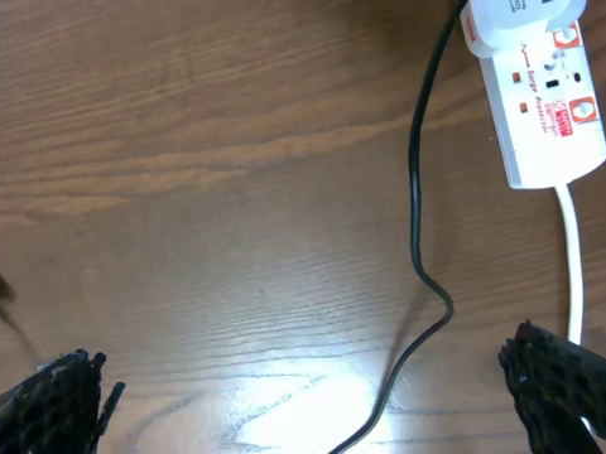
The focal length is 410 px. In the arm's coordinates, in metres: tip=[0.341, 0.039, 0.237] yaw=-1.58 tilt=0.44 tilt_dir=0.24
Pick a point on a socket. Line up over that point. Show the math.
Socket: at (544, 101)
Where the gripper would land: (323, 268)
Gap right in the picture ≈ 0.156 m
Gap up in the picture ≈ 0.124 m
Picture right, in the arm's axes = (cos(yaw), sin(yaw)) = (cos(-1.58), sin(-1.58)) = (-0.009, -1.000)
Picture up, in the arm's axes = (-sin(yaw), cos(yaw)) = (1.000, -0.009)
Move = gap right × picture right + gap up × picture up = 0.156 × (-0.009, -1.000) + 0.124 × (1.000, -0.009) = (0.123, -0.157) m
Target = tip + move = (0.341, 0.039) + (0.123, -0.157) = (0.464, -0.118) m
Length of the move = √(0.123² + (-0.157)²) = 0.199 m
Already lined up (within 0.02 m)? 0.199 ≥ 0.02, so no
